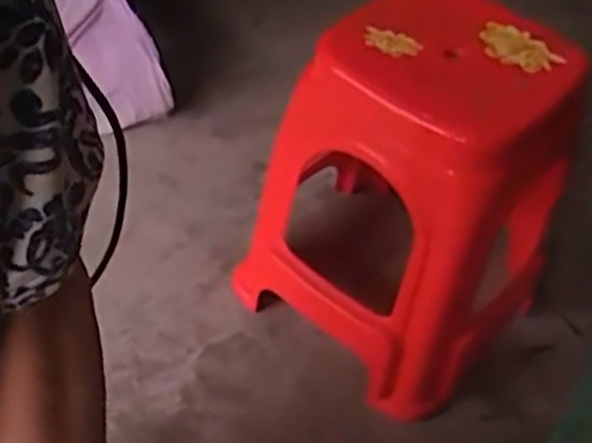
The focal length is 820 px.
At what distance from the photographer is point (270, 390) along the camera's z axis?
3.850 ft

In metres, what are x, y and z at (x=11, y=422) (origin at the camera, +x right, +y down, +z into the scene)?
(-0.113, 0.080, 0.319)

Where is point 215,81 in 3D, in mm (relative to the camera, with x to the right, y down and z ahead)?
(-171, -296, 1727)

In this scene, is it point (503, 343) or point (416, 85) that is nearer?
point (416, 85)

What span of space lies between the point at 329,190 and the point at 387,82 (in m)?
0.56

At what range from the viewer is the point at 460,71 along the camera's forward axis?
1.01 m

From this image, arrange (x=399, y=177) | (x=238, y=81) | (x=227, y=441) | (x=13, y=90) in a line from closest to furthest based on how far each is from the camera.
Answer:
(x=13, y=90)
(x=399, y=177)
(x=227, y=441)
(x=238, y=81)

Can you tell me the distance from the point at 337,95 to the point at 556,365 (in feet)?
1.83

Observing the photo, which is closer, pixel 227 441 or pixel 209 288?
pixel 227 441

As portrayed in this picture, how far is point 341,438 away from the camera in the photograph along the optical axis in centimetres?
113.7

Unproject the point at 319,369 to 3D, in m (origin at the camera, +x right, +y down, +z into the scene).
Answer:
(0.035, 0.219, 1.211)

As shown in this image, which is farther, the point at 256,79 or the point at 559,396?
the point at 256,79

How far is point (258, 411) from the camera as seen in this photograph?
1.14 metres

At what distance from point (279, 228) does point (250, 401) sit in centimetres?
25.1

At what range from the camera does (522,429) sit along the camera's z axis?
1.15 metres

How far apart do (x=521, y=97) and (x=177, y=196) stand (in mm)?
693

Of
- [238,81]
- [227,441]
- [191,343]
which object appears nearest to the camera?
[227,441]

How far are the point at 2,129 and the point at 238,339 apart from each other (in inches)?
38.42

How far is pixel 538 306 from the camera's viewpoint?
1.37 m

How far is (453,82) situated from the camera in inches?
39.53

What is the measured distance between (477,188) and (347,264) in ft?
1.75

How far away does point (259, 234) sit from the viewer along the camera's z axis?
3.945 feet

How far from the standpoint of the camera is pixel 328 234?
59.23 inches
